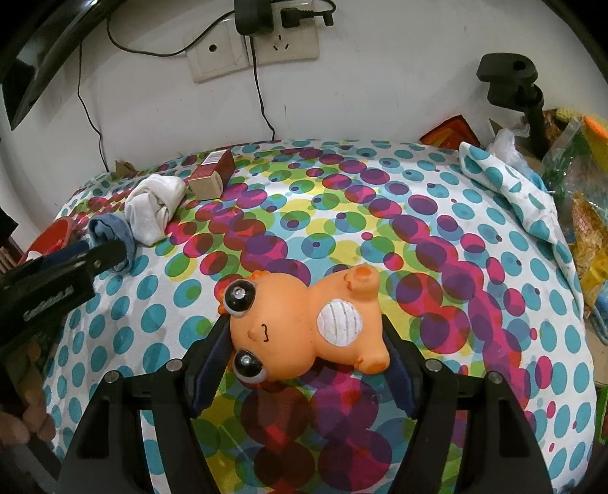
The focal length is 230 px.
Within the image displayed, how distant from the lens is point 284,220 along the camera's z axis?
0.19 meters

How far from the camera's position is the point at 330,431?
9.0 cm

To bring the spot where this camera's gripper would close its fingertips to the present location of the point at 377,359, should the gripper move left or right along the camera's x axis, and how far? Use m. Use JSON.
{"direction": "right", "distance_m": 0.027}

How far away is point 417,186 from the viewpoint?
202 mm

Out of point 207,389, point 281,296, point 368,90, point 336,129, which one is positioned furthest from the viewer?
point 336,129

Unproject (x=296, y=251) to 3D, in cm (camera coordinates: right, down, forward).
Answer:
(-0.4, -0.5, 16.7)

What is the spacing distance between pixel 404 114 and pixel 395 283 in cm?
23.8

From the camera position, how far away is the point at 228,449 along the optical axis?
8.7cm

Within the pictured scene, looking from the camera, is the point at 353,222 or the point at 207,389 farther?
the point at 353,222

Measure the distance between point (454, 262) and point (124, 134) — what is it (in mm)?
514

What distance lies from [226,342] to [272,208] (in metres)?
0.14

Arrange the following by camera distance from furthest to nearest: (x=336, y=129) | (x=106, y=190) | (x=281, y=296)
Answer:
(x=106, y=190), (x=336, y=129), (x=281, y=296)

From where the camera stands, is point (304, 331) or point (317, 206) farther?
point (317, 206)

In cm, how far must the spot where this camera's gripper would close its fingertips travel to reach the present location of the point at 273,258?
5.6

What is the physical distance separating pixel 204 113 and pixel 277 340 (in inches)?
13.03

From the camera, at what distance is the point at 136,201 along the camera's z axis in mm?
174

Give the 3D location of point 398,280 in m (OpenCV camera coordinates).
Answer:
(0.061, 0.014, 0.140)

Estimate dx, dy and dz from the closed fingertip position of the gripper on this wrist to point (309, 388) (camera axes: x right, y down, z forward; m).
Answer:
(0.002, 0.030, -0.022)

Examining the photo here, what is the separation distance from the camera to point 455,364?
100mm

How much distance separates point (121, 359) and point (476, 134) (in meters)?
0.47

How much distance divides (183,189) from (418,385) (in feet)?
0.87

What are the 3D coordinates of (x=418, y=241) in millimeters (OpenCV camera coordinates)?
(86, -12, 158)

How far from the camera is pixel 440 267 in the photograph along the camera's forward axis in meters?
0.14

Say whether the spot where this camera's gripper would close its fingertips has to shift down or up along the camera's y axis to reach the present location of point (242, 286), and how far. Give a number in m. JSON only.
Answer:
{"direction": "up", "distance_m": 0.024}

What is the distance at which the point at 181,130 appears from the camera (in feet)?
0.96

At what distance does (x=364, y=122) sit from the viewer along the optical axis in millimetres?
261
